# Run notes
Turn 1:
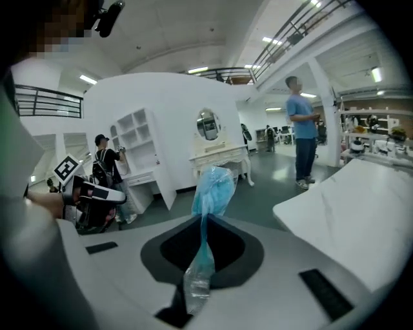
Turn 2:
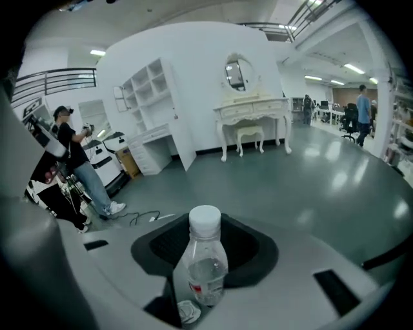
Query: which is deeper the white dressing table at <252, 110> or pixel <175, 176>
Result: Probably pixel <175, 176>.
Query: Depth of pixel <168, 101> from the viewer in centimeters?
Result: Depth: 144 cm.
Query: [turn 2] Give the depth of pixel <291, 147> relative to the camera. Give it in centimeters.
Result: The camera is 128 cm from pixel <291, 147>.
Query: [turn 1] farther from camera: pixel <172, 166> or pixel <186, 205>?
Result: My answer is pixel <172, 166>.
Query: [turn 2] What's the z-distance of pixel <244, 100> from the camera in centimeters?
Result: Depth: 118 cm.
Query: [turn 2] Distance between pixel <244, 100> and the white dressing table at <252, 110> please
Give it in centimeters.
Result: Just about 31 cm.
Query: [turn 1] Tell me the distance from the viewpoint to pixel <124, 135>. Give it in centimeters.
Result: 160 cm from the camera.
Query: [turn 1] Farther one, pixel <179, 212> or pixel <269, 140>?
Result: Pixel <269, 140> is further.
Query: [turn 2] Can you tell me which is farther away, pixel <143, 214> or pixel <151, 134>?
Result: Pixel <151, 134> lies farther out.
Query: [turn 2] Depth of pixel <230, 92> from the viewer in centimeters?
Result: The camera is 123 cm from pixel <230, 92>.
